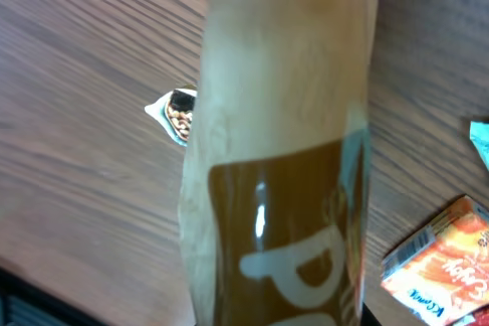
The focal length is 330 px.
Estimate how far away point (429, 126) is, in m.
0.177
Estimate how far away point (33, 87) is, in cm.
23.4
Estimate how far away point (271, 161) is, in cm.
5.1
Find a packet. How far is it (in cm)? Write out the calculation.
Pixel: (460, 265)
Edges: (424, 227), (485, 304)
Size in the image = √((485 - 424)² + (304 - 227)²) = 98 px
Real size ≈ 5.9 cm
Distance = focal length × real size / size in the image = 330 × 5.9 / 98 = 19.9 cm
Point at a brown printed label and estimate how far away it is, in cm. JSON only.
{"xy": [288, 199], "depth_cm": 5.2}
